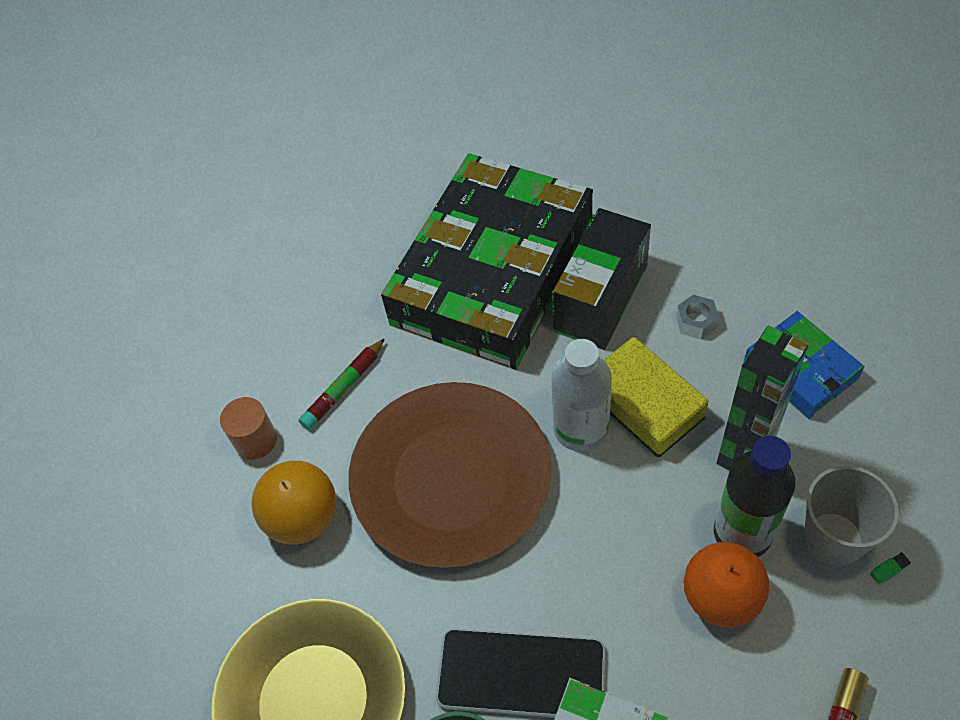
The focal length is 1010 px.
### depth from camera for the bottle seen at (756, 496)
82.9cm

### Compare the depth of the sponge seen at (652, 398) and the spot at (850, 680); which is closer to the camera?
the spot at (850, 680)

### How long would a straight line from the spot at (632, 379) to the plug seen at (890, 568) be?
29.0cm

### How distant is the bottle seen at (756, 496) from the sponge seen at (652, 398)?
18.4cm

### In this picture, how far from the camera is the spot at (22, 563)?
98.9cm

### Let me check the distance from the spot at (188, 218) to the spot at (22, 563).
44.1cm

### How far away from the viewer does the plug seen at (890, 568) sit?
90.6cm

